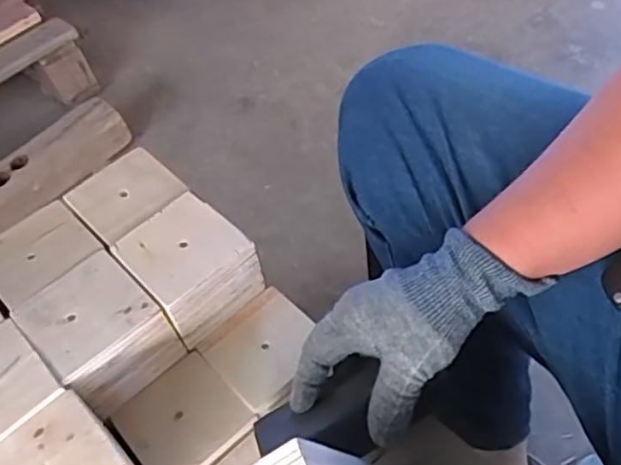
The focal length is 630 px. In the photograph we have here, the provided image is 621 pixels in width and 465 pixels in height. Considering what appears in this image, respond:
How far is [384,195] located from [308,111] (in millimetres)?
685

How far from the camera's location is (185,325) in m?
0.541

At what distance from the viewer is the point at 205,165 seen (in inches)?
44.57

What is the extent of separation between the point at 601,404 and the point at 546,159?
0.545 feet

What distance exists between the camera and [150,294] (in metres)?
0.519

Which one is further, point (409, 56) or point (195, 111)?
point (195, 111)

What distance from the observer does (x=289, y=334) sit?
1.837 ft

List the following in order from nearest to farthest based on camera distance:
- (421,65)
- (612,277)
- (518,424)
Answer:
(612,277) < (421,65) < (518,424)

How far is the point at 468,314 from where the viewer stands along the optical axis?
1.354 ft

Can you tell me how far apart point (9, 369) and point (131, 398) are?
0.100 metres

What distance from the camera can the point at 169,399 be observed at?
538mm

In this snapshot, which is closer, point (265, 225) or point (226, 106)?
point (265, 225)

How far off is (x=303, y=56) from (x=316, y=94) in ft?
0.379

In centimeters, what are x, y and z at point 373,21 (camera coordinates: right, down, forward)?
(13.7, -45.8, 135.8)

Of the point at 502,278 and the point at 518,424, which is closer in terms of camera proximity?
the point at 502,278

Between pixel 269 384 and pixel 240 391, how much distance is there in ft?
0.084

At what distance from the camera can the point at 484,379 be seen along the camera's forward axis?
0.624 metres

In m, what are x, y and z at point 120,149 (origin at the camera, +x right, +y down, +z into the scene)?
(-0.352, -0.154, 1.180)

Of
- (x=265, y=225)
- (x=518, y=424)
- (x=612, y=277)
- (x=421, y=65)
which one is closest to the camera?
(x=612, y=277)

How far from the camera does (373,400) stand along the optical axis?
1.379 ft

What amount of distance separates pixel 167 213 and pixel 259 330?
5.28 inches

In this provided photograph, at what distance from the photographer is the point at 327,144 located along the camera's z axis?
1.134m

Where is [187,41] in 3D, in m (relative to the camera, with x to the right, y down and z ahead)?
(-0.268, -0.417, 1.378)
